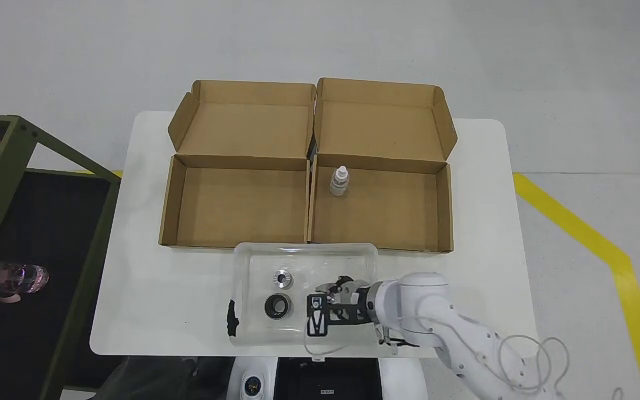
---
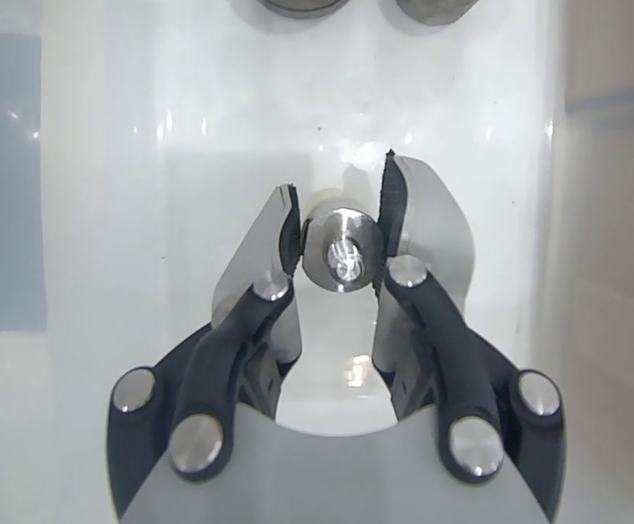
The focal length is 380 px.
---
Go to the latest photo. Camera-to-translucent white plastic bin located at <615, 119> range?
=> 11.7 centimeters.
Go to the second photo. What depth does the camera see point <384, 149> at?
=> 15.6 centimeters.
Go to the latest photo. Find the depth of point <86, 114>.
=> 15.3 centimeters.
